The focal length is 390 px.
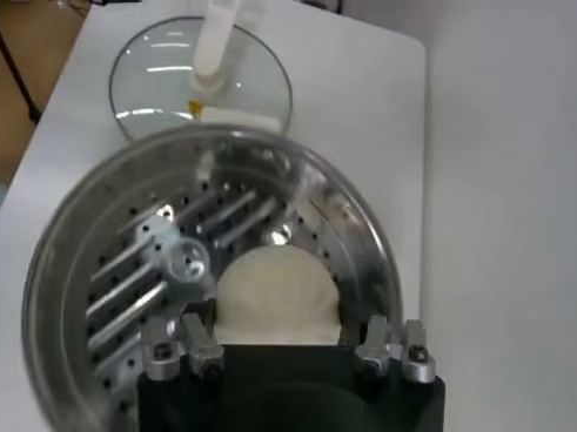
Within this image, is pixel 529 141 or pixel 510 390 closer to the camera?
pixel 510 390

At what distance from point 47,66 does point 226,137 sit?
1416 millimetres

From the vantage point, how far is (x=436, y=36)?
75.9 cm

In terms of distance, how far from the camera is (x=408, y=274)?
58.7 cm

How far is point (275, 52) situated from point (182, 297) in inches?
19.23

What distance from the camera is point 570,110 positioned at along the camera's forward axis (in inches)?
16.42

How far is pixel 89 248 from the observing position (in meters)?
0.343

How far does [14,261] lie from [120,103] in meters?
0.266

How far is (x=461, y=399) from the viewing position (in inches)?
18.35

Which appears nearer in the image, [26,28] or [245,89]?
[245,89]

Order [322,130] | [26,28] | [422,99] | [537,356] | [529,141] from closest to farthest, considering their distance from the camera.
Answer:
1. [537,356]
2. [529,141]
3. [322,130]
4. [422,99]
5. [26,28]

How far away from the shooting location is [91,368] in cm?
31.6

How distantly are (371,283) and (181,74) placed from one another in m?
0.455

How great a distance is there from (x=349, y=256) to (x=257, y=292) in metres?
0.189

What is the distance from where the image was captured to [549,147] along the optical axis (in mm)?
431

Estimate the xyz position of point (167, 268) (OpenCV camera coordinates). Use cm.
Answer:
(-11.5, 5.0, 36.2)

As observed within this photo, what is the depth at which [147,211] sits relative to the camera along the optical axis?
372 mm

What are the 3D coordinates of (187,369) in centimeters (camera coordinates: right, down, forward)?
(-3.9, 5.9, 14.5)

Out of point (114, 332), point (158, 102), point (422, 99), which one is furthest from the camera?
point (422, 99)

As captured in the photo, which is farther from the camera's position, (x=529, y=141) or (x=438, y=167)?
(x=438, y=167)

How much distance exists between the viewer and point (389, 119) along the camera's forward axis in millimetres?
685

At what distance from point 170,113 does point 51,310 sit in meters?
0.371

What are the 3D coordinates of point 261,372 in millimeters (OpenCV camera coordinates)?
(-10, 59, 146)
